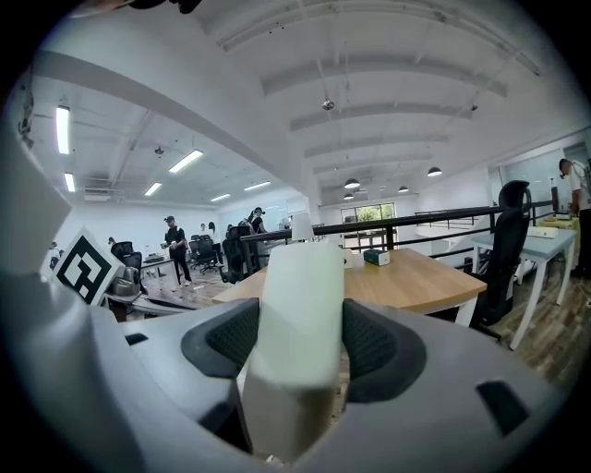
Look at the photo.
Prompt: Checking: how far is point <377, 158> from my camera right now? A rough figure will do.
Response: Maybe 4.6 metres.

Prompt: How much distance separates the camera from point <227, 132>? A rough figure will do.
Response: Roughly 1.4 metres.

Prompt: in the picture how much farther away point <387, 189> is than point <186, 168>
A rough figure will do.
Response: Point <387, 189> is 2.0 metres farther back.

Prompt: Range to point <308, 107>? A rough figure will do.
Response: 2.6 metres, roughly.

Prompt: If you measured from the camera, would point <359, 273> or point <233, 305> be closer?
Response: Point <233, 305> is the nearer one.

Prompt: Determine the distance from point <387, 189> to point <359, 273>. A rough figure will do.
Response: Around 6.8 metres, point to point.

